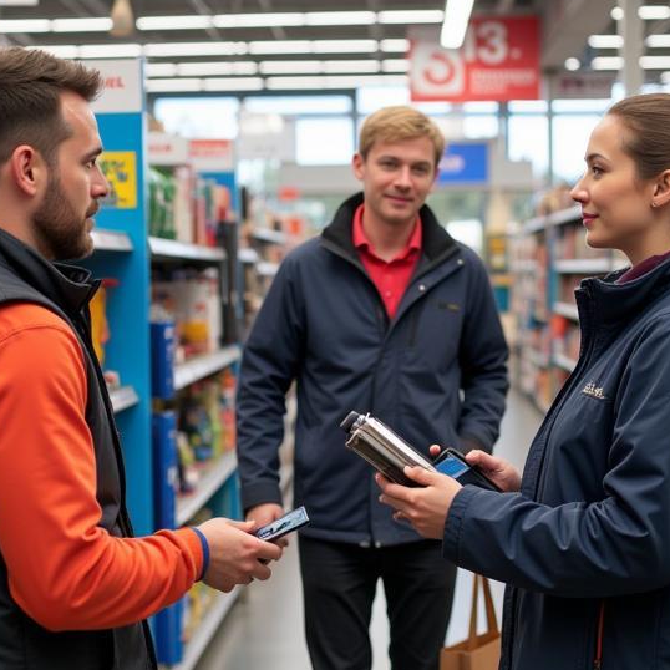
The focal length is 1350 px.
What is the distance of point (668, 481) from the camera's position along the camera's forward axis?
176 centimetres

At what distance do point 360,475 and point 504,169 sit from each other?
74.0 feet

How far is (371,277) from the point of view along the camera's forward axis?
3390 millimetres

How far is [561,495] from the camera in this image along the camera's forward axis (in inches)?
77.0

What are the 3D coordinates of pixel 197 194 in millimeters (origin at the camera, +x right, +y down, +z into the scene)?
(-664, -674, 6530)

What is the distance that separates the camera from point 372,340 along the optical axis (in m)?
3.37

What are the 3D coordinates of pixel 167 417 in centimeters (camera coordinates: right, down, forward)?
(-60, 30, 480)

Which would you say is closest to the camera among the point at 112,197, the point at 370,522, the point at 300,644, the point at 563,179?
the point at 370,522

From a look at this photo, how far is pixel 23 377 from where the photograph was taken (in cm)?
155

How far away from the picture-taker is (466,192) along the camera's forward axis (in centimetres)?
2756

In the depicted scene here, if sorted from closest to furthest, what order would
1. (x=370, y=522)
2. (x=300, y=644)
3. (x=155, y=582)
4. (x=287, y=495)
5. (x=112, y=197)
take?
(x=155, y=582) < (x=370, y=522) < (x=112, y=197) < (x=300, y=644) < (x=287, y=495)

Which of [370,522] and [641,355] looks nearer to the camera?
[641,355]

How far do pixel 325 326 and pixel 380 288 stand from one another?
172mm

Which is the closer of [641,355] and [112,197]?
[641,355]

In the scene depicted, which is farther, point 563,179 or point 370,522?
point 563,179

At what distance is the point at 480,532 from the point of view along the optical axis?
1.93m

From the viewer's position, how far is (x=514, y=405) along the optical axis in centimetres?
1788

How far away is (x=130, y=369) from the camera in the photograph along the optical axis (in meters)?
4.70

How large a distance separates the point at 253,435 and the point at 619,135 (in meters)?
1.63

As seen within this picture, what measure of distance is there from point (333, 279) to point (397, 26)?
18.0 meters

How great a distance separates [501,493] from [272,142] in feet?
48.2

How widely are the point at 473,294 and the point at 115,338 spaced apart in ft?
5.45

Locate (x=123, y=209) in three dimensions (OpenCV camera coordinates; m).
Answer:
(-0.73, -0.43, 4.66)
